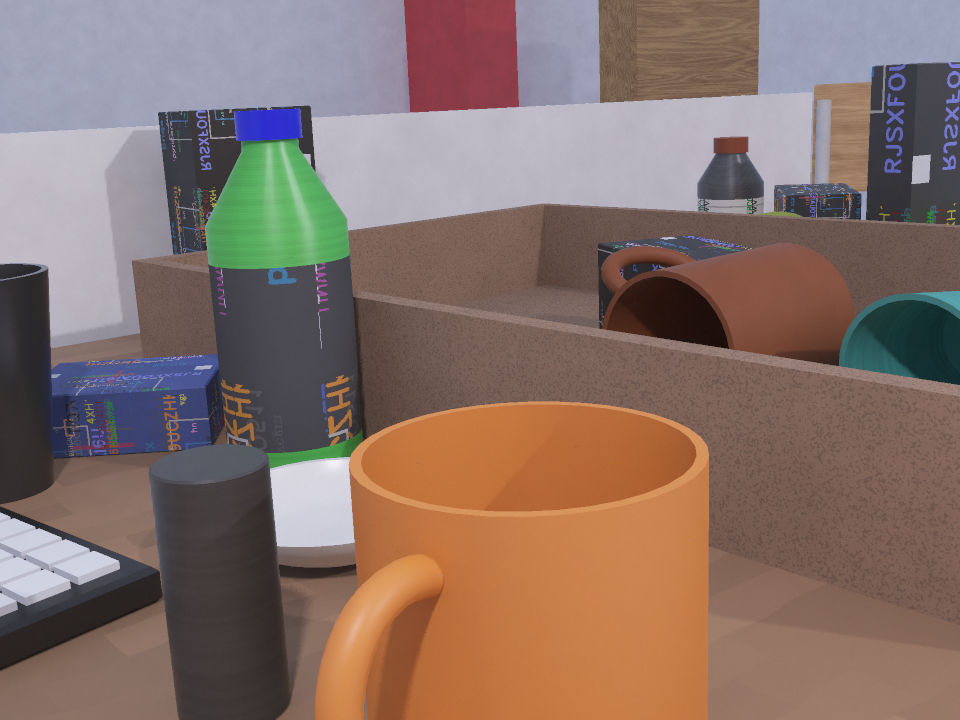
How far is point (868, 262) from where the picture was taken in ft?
2.490

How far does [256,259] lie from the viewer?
481mm

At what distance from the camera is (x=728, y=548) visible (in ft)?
1.340

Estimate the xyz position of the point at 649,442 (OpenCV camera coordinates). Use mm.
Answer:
(47, 23, 300)

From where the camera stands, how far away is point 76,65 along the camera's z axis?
3.519 metres

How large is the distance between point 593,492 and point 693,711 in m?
0.073

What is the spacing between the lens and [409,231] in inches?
34.25

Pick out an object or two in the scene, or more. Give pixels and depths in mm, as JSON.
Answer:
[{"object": "bottle", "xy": [283, 300], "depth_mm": 486}, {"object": "cylinder", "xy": [221, 582], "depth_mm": 293}]

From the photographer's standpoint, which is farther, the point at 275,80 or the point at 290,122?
the point at 275,80

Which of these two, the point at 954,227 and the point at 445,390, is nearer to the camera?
the point at 445,390

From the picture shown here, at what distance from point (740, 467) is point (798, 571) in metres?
0.042

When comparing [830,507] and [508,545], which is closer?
[508,545]

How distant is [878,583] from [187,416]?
0.345m

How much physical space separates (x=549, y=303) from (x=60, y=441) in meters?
0.448

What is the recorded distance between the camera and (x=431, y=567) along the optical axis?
23.8 centimetres

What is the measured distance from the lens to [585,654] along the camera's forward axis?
241 mm

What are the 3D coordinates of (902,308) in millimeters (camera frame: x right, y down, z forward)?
(203, -25, 522)

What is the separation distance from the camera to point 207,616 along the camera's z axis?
295 mm
